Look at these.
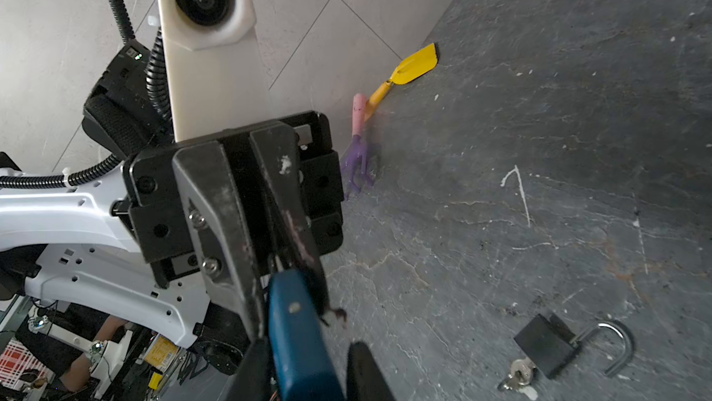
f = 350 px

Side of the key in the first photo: right.
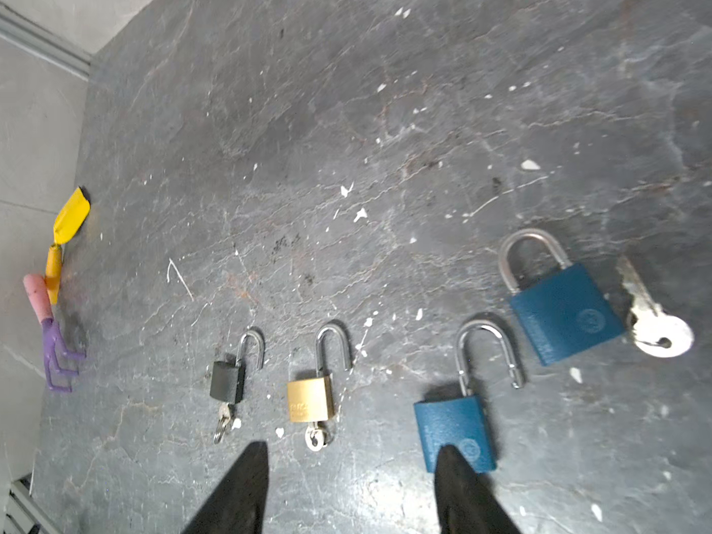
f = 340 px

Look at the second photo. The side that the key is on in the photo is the left.
